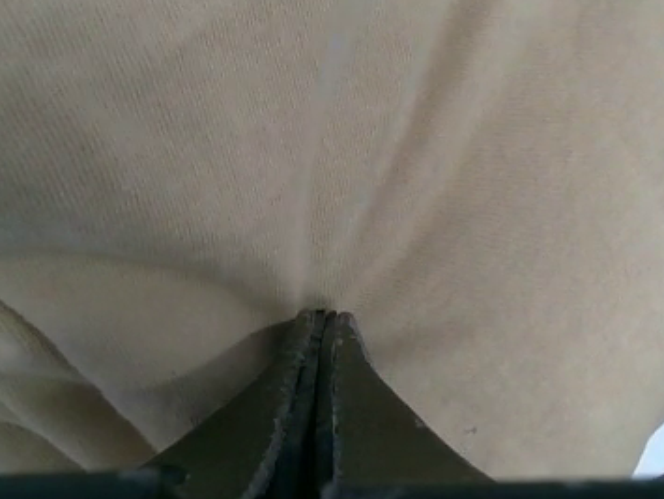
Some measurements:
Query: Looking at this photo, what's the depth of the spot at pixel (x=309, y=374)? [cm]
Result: 11.2 cm
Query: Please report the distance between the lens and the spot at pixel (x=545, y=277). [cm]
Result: 16.4 cm
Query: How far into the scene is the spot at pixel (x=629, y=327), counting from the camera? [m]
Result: 0.181 m
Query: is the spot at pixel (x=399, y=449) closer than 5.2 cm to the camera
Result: no
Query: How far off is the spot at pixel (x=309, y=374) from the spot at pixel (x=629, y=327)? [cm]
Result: 10.4 cm
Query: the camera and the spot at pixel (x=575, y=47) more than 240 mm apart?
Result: no
